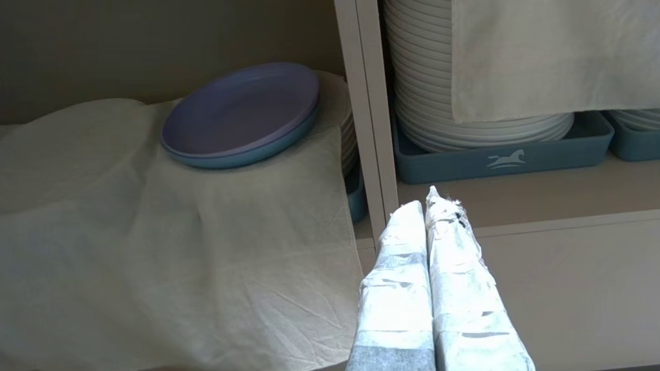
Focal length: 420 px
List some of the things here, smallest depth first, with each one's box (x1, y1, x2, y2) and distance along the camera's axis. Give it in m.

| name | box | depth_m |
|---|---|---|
| white plate stack | [384, 0, 573, 152] | 0.407 |
| blue plate | [167, 105, 319, 169] | 0.434 |
| teal tray | [344, 161, 368, 223] | 0.462 |
| teal tray | [391, 112, 614, 184] | 0.478 |
| white plate stack | [315, 70, 358, 175] | 0.507 |
| purple plate | [161, 63, 319, 157] | 0.521 |

